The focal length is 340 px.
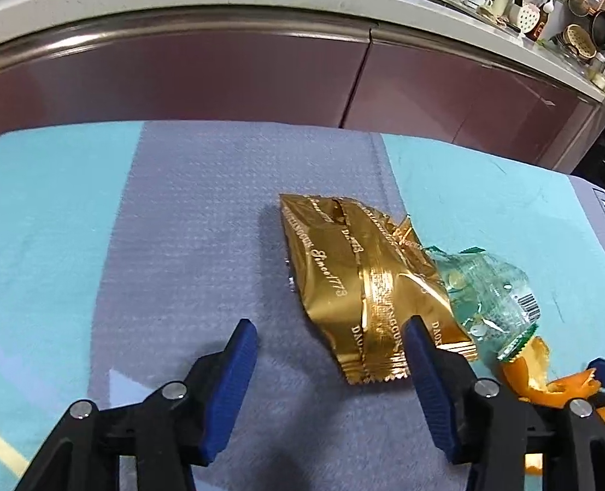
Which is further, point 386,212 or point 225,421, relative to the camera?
point 386,212

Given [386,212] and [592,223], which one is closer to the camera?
[386,212]

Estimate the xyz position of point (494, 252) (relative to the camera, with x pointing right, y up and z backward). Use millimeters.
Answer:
(130, -5, -203)

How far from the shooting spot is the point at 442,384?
0.079 meters

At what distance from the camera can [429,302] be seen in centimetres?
13.5

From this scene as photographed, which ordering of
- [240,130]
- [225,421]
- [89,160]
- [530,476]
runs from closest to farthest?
[225,421]
[530,476]
[89,160]
[240,130]

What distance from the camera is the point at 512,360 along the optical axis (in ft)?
0.445

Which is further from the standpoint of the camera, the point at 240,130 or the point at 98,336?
the point at 240,130

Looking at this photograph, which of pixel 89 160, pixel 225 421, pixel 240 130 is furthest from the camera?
pixel 240 130

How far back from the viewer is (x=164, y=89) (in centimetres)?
35.8

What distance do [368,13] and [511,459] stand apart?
1.621ft

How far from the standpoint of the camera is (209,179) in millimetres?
185

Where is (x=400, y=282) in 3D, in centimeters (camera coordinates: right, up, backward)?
(4.1, -1.6, -13.6)

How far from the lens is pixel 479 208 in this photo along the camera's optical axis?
22.6 cm

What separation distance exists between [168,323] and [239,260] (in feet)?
0.151

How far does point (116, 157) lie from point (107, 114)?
0.761 feet

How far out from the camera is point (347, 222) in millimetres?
159

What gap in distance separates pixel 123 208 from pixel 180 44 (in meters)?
0.270

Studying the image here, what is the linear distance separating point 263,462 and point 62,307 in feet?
0.356

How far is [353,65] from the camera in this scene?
0.450 metres

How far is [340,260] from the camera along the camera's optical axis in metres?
0.140

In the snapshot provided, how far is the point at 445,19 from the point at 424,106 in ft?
0.619

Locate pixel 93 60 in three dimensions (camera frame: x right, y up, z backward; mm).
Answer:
(-240, 204, -282)
